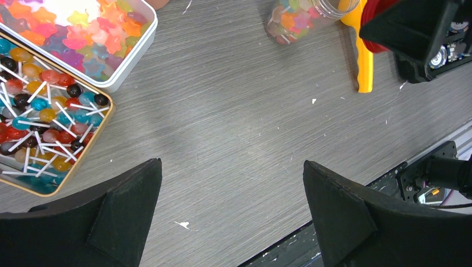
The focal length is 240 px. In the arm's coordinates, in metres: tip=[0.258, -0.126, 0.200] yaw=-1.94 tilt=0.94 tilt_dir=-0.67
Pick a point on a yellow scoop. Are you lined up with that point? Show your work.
Yellow scoop: pixel (366, 66)
Going straight down, the gripper lands at: (180, 149)
Gap right in the image ~ 0.309 m
Gap up in the image ~ 0.138 m
Image right, in the arm's axes = (cos(yaw), sin(yaw)) = (cos(-1.94), sin(-1.94)) = (-0.361, -0.933)
Image up, in the arm's axes = (-sin(yaw), cos(yaw)) = (0.933, -0.361)
Move = gap right * image right + gap up * image up = 0.309 * (-0.361, -0.933) + 0.138 * (0.933, -0.361) = (0.017, -0.338) m
New position = tip + move = (0.258, -0.126) + (0.017, -0.338) = (0.275, -0.464) m
Length of the move = sqrt(0.017**2 + (-0.338)**2) = 0.338 m
Lined up (within 0.02 m)? 0.338 >= 0.02, so no
